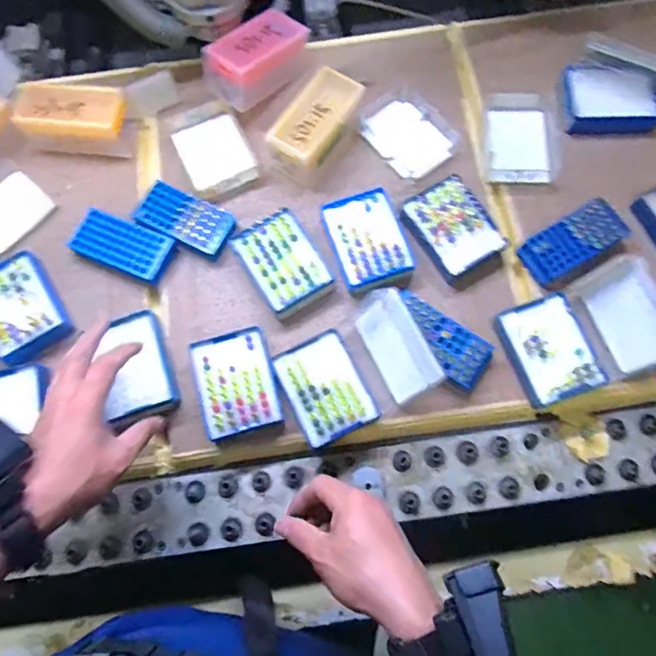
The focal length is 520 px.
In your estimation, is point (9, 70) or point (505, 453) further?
point (9, 70)

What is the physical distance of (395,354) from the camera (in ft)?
1.701

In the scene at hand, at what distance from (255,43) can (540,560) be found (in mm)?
691

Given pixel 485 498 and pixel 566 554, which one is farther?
pixel 566 554

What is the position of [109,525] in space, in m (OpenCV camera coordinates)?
(-0.227, 0.205, 0.537)

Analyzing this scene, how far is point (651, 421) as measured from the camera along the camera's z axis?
544mm

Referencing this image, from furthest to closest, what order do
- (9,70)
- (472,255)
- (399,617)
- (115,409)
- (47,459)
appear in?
(9,70) > (472,255) > (115,409) > (47,459) > (399,617)

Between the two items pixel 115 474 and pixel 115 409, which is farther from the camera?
pixel 115 409

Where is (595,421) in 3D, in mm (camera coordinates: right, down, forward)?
(283, 99, 546)

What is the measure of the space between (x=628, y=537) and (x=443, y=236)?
1.308 feet

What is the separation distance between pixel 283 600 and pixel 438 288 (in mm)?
389

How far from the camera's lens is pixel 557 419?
0.554 metres

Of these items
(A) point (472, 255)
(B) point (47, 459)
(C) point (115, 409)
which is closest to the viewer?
(B) point (47, 459)

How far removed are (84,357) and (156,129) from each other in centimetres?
35.0

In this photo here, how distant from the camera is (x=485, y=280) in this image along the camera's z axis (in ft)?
1.923

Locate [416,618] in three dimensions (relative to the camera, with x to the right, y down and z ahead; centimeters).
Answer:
(6.1, 20.1, 35.7)

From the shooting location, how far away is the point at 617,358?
0.546m

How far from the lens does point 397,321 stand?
0.517 m

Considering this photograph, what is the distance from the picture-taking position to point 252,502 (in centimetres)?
54.3

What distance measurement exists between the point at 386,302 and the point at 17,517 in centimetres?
36.2

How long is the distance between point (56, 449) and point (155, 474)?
160 mm

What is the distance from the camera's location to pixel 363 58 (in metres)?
0.674

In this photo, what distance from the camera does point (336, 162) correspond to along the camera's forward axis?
0.643 m
